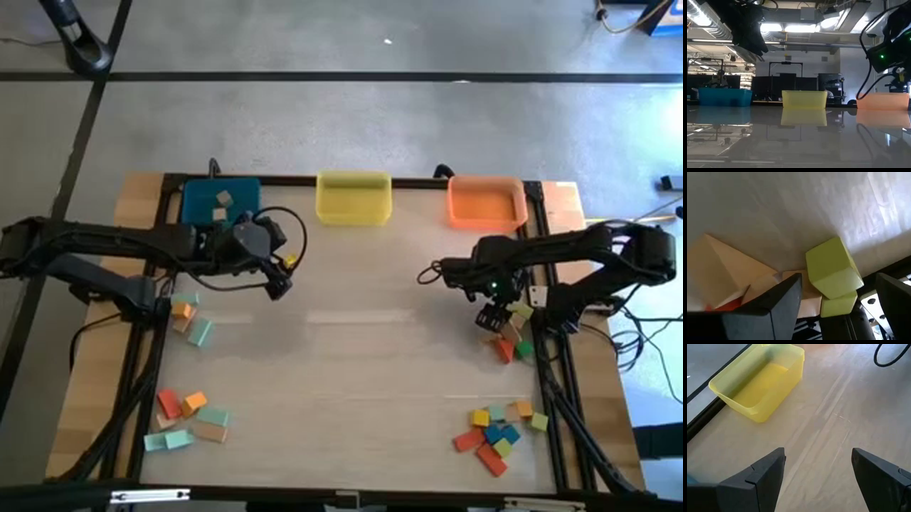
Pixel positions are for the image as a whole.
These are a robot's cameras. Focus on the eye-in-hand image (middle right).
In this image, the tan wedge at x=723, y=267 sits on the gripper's left.
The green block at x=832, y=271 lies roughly 13 mm from the fingertips.
